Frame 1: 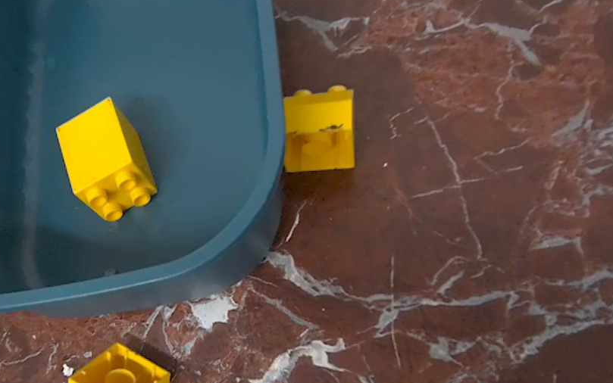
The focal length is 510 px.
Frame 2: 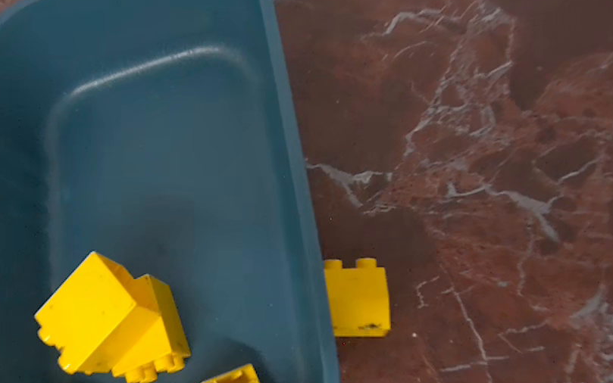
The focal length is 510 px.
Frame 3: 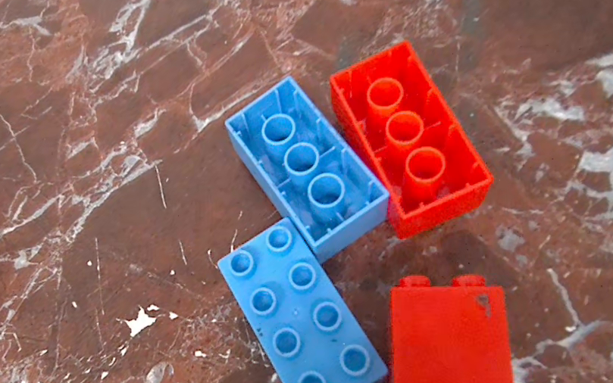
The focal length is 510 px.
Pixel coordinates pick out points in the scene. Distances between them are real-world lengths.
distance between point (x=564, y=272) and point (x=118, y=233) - 17 centimeters
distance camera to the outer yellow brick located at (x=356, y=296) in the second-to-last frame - 23 centimeters
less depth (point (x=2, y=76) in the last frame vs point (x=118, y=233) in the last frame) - point (x=118, y=233) in the last frame
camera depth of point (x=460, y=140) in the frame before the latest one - 28 centimeters
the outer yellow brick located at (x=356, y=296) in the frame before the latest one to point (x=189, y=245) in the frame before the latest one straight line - 10 centimeters
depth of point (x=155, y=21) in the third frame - 27 centimeters
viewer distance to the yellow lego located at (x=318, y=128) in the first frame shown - 22 centimeters
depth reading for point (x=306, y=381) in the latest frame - 17 centimeters
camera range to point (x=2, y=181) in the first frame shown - 25 centimeters
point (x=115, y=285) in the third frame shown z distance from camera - 21 centimeters
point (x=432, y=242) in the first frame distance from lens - 23 centimeters
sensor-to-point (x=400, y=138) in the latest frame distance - 21 centimeters
